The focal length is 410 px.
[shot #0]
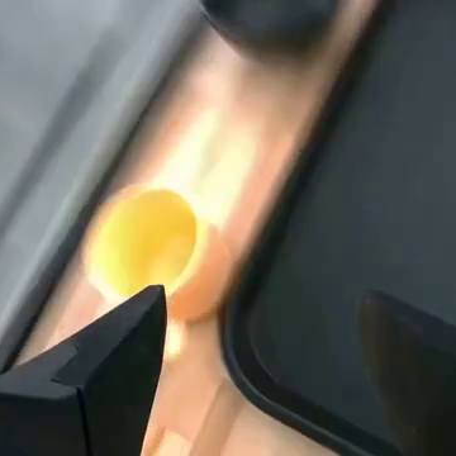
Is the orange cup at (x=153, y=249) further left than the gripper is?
yes

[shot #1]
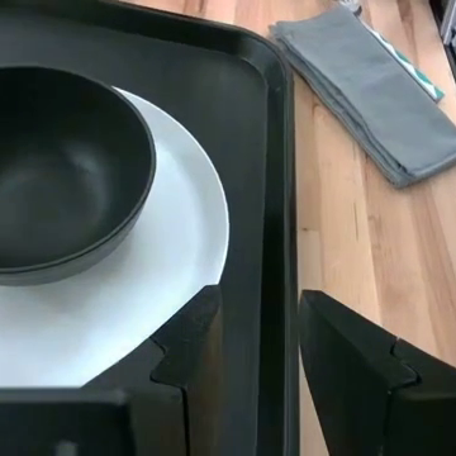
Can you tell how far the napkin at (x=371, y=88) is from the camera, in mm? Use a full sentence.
The range from the camera to the napkin at (x=371, y=88) is 445 millimetres.

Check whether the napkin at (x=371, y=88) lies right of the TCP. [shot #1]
yes

